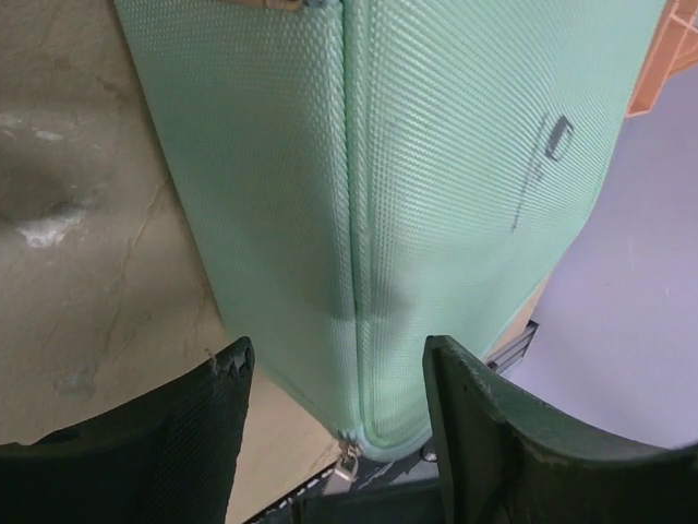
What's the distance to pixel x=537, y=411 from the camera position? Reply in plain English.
Its depth is about 8.8cm.
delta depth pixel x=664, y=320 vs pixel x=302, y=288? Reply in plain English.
My estimate is 59.3cm.
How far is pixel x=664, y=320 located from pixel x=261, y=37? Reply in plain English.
Looks like 85.2cm.
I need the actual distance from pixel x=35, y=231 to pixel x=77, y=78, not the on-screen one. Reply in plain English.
Estimated: 4.9cm.
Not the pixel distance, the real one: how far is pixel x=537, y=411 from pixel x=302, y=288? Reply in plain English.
I get 8.3cm.
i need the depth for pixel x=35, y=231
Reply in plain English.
Somewhere near 15.1cm.
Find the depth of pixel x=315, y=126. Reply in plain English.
It's 10.6cm away.
